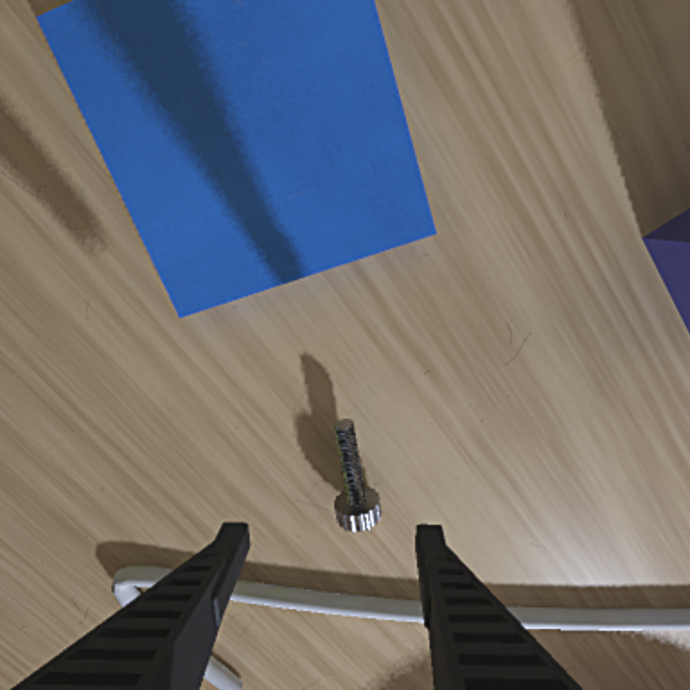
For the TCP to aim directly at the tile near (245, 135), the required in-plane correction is 2.1 centimetres to the left and 9.1 centimetres up.
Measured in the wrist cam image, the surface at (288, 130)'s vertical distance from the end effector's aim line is 9.2 centimetres up.
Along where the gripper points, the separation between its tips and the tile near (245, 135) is 2.7 centimetres.
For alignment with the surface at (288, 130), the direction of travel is left.
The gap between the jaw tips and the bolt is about 2.6 centimetres.
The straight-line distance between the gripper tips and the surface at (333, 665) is 10.1 centimetres.
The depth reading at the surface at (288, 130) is 9.7 centimetres.
